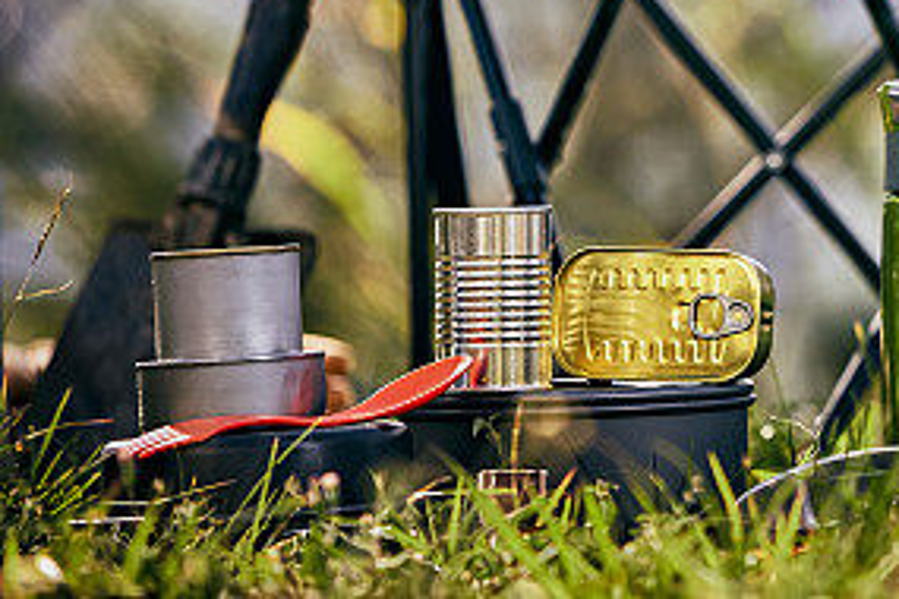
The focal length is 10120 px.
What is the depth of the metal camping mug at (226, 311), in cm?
546.6
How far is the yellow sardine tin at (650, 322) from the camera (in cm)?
546.5
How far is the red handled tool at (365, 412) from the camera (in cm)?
545.1
